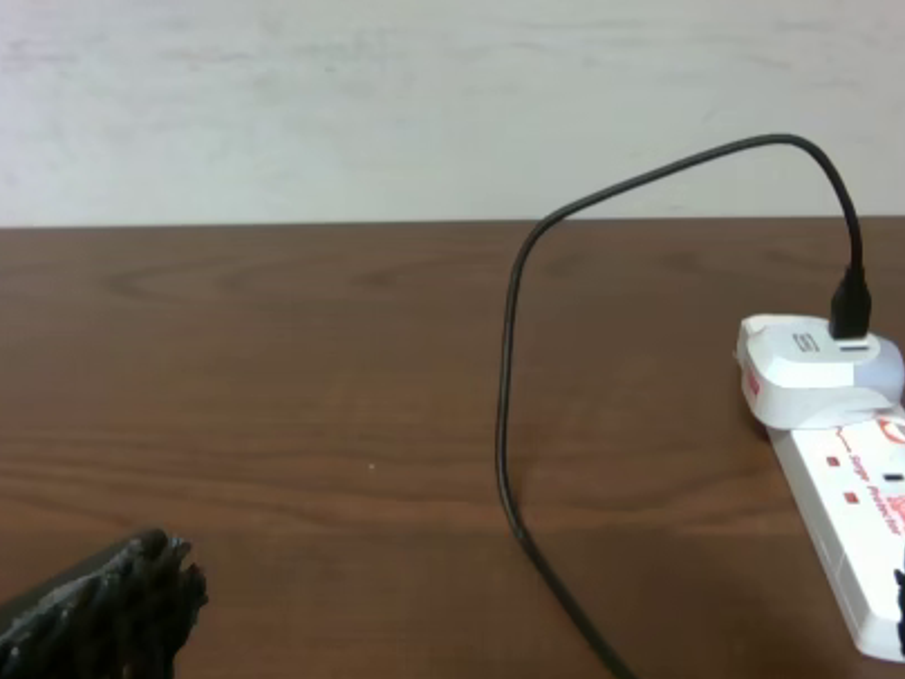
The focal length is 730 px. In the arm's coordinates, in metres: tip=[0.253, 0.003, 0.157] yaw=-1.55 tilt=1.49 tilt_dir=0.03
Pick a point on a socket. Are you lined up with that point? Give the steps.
Socket: at (859, 487)
Going straight down, the gripper lands: below the picture
Gap right in the picture ≈ 0.126 m
Gap up in the picture ≈ 0.164 m
Picture right, in the arm's axes = (cos(yaw), sin(yaw)) = (cos(-1.55), sin(-1.55)) = (0.021, -1.000)
Picture up, in the arm's axes = (-sin(yaw), cos(yaw)) = (1.000, 0.021)
Move = gap right × picture right + gap up × picture up = 0.126 × (0.021, -1.000) + 0.164 × (1.000, 0.021) = (0.167, -0.123) m
Goal = tip + move = (0.253, 0.003) + (0.167, -0.123) = (0.420, -0.120) m
Distance to move = √(0.167² + (-0.123)²) = 0.207 m
Lined up (within 0.02 m)? 0.207 ≥ 0.02, so no
